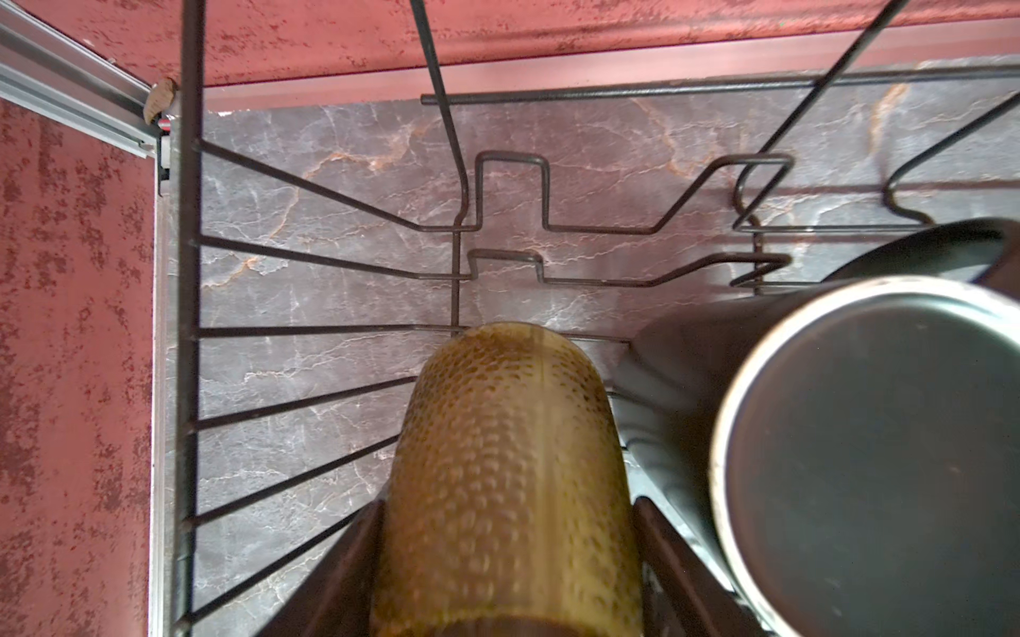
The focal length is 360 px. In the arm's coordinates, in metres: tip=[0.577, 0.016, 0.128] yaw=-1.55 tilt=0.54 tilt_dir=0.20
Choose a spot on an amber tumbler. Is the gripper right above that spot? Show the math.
Amber tumbler: at (508, 553)
Going straight down, the gripper lands at: (506, 518)
Gap right in the image: about 0.004 m
Gap up in the image: about 0.009 m (measured parallel to the ground, though from here the point appears below the landing spot)
Image right, in the arm's axes = (cos(yaw), sin(yaw)) = (cos(-1.55), sin(-1.55)) = (0.021, -1.000)
Image up, in the arm's axes = (-sin(yaw), cos(yaw)) = (1.000, 0.021)
Move = gap right * image right + gap up * image up = 0.004 * (0.021, -1.000) + 0.009 * (1.000, 0.021) = (0.009, -0.004) m
Goal = tip + move = (0.577, 0.016) + (0.009, -0.004) = (0.586, 0.012) m
Distance to move = sqrt(0.009^2 + (-0.004)^2) = 0.010 m
Lined up (within 0.02 m)? 0.010 < 0.02, so yes
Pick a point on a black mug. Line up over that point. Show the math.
Black mug: at (819, 412)
Going straight down, the gripper lands at: (506, 518)
Gap right in the image: about 0.070 m
Gap up in the image: about 0.030 m
Image right, in the arm's axes = (cos(yaw), sin(yaw)) = (cos(-1.55), sin(-1.55)) = (0.021, -1.000)
Image up, in the arm's axes = (-sin(yaw), cos(yaw)) = (1.000, 0.021)
Move = gap right * image right + gap up * image up = 0.070 * (0.021, -1.000) + 0.030 * (1.000, 0.021) = (0.031, -0.069) m
Goal = tip + move = (0.577, 0.016) + (0.031, -0.069) = (0.608, -0.053) m
Distance to move = sqrt(0.031^2 + (-0.069)^2) = 0.076 m
Lined up before the move (within 0.02 m)? 0.076 >= 0.02, so no
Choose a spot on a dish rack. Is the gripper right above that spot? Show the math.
Dish rack: at (908, 220)
Going straight down, the gripper lands at: (506, 518)
Gap right in the image: about 0.200 m
Gap up in the image: about 0.101 m
Image right, in the arm's axes = (cos(yaw), sin(yaw)) = (cos(-1.55), sin(-1.55)) = (0.021, -1.000)
Image up, in the arm's axes = (-sin(yaw), cos(yaw)) = (1.000, 0.021)
Move = gap right * image right + gap up * image up = 0.200 * (0.021, -1.000) + 0.101 * (1.000, 0.021) = (0.105, -0.198) m
Goal = tip + move = (0.577, 0.016) + (0.105, -0.198) = (0.682, -0.182) m
Distance to move = sqrt(0.105^2 + (-0.198)^2) = 0.224 m
Lined up (within 0.02 m)? 0.224 >= 0.02, so no
